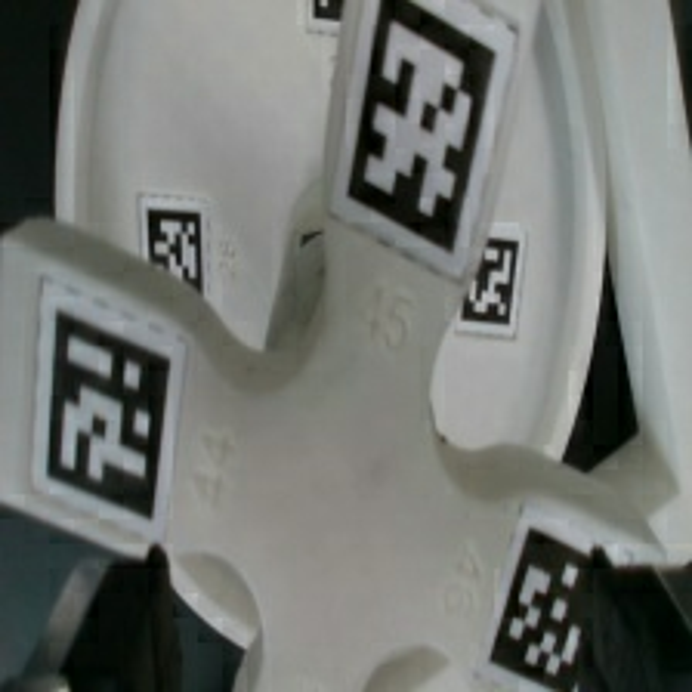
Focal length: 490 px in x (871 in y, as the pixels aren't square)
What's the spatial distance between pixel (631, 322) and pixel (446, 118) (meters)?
Approximately 0.153 m.
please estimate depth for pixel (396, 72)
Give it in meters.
Approximately 0.079 m.
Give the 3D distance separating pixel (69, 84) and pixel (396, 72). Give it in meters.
Approximately 0.137 m.
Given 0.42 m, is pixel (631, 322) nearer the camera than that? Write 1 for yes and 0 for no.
1
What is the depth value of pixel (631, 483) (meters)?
Approximately 0.207 m.
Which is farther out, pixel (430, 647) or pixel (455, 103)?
Pixel (430, 647).
